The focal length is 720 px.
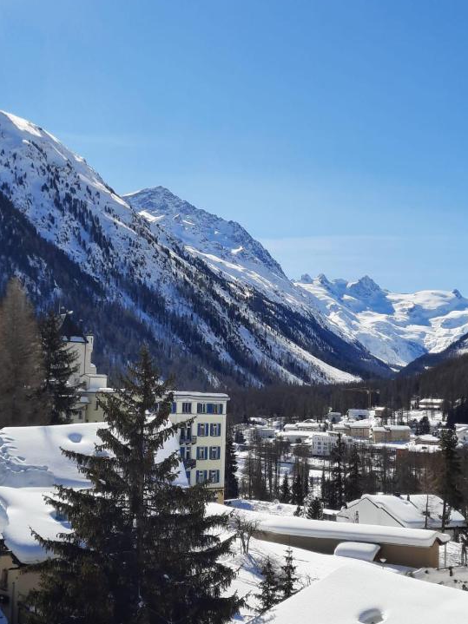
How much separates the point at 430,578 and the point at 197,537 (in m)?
32.4

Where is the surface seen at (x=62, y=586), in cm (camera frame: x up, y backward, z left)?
(-665, -1753, 416)

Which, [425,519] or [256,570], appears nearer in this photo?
[256,570]

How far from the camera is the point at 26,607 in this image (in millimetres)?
19220

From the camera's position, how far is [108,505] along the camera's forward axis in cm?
1854

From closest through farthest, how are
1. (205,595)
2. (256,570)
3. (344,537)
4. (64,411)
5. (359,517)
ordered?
(205,595), (256,570), (344,537), (64,411), (359,517)

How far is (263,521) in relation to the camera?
159 feet

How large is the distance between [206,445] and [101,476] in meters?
49.1

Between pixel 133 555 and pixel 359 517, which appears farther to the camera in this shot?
pixel 359 517

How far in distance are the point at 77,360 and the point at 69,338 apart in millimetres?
2570

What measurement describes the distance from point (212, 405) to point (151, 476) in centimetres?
4995

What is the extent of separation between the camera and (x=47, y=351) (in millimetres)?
58316

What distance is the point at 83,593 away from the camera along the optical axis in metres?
17.0

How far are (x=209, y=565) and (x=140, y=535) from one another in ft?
6.39

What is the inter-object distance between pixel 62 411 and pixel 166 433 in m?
40.1

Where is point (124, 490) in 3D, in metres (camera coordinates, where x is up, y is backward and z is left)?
(-4.67, -18.88, 2.85)

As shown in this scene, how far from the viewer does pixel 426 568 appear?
4768 centimetres

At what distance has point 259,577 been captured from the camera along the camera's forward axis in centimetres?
3442

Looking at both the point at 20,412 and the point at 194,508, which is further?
the point at 20,412

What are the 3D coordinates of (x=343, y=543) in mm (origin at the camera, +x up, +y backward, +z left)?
(-14998, -46442, -7071)

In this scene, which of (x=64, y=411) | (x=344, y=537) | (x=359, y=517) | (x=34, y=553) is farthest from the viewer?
(x=359, y=517)

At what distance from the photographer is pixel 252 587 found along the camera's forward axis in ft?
101

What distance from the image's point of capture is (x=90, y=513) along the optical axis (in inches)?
715
